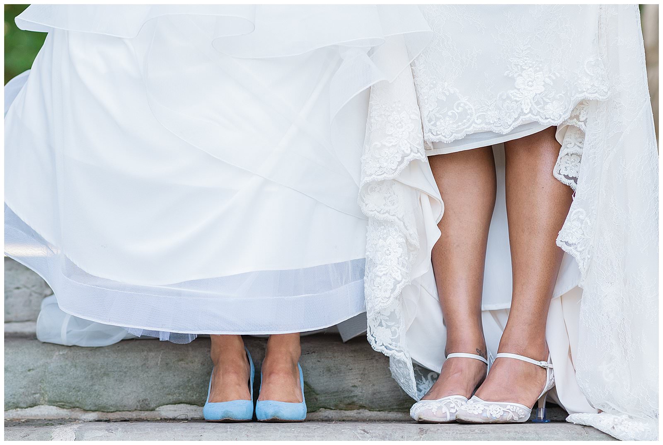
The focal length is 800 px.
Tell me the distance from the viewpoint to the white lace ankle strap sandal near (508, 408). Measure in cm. approx. 135.5 cm
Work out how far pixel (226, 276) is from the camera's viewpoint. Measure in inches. approx. 53.2 in
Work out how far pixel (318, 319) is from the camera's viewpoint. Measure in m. approx. 1.372 m
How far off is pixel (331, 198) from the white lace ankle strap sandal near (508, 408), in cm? approx. 46.8 cm
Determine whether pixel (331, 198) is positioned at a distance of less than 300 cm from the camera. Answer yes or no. yes
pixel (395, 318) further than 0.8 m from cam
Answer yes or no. yes
